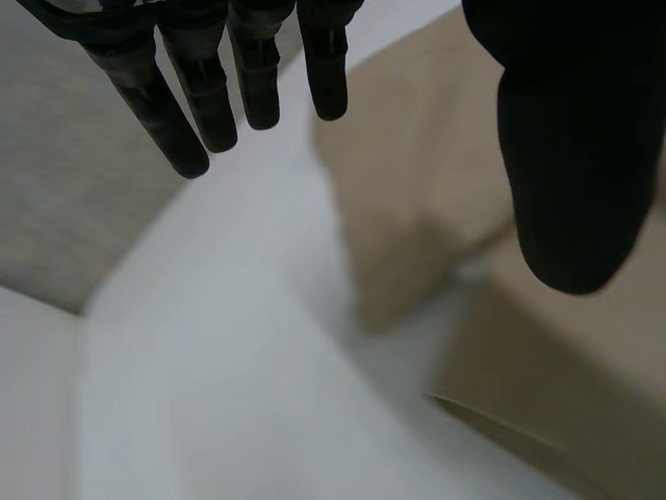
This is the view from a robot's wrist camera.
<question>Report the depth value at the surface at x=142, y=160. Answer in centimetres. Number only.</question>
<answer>61.3</answer>
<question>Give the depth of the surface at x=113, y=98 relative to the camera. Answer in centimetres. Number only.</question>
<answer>55.6</answer>
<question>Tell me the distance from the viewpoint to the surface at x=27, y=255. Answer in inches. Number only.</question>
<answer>23.3</answer>
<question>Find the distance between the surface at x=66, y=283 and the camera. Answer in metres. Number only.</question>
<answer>0.642</answer>
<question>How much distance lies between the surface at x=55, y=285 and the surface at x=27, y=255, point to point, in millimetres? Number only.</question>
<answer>65</answer>
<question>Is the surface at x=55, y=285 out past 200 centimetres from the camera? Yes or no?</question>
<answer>no</answer>
